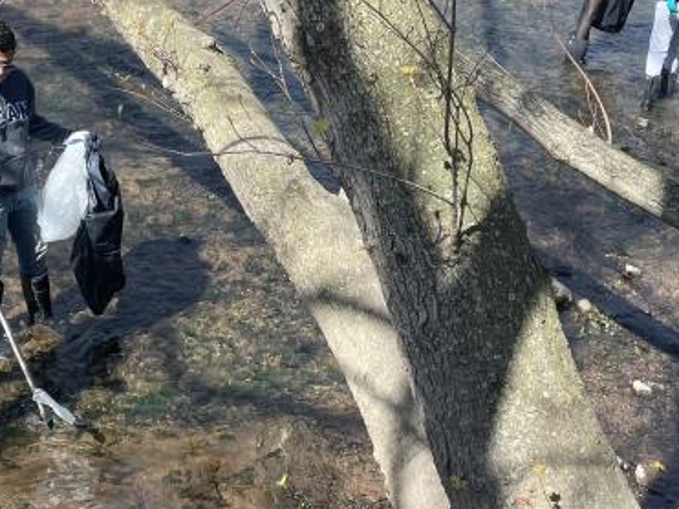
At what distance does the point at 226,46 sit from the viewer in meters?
9.36

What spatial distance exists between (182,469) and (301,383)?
925 mm

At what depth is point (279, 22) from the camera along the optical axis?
8.96 feet

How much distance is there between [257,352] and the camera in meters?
5.75

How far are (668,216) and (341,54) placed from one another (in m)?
1.53

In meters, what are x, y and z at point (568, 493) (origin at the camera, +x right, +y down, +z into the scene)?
(0.53, 0.56, 2.59)

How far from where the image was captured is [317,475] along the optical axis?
4.87m

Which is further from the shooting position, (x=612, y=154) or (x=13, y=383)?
(x=13, y=383)

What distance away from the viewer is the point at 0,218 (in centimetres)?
538

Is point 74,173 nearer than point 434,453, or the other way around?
point 434,453

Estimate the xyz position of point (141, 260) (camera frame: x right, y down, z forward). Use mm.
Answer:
(-1207, 41, 6452)

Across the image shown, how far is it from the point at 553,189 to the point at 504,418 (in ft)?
17.0

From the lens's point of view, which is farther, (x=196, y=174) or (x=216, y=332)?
(x=196, y=174)

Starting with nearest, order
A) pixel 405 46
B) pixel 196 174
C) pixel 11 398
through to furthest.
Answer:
pixel 405 46, pixel 11 398, pixel 196 174

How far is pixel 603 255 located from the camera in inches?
274

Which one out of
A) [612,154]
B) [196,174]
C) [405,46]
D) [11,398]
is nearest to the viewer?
[405,46]

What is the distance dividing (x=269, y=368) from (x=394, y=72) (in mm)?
3311

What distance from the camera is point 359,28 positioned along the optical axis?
2535mm

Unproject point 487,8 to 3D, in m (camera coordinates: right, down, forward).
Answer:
(1.51, -2.51, 10.86)

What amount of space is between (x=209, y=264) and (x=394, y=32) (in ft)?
13.5

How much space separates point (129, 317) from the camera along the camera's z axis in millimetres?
5926

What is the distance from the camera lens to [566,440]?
8.55ft

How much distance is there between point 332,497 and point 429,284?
94.7 inches
